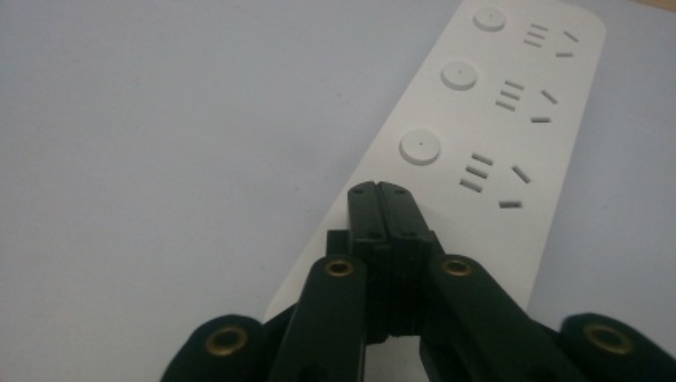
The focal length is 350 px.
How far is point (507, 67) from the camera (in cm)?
15.3
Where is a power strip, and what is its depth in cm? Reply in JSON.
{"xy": [472, 144], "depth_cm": 13.3}
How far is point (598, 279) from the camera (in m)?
0.139
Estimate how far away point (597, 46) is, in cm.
15.9
